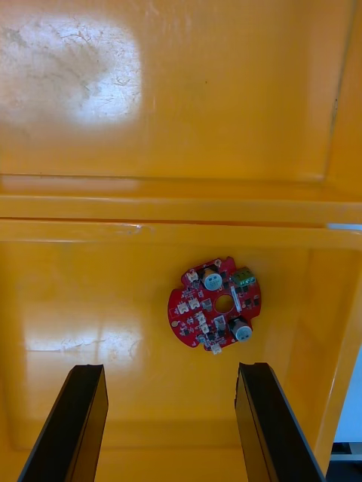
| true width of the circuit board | 9.1 cm |
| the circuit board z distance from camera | 27.2 cm |
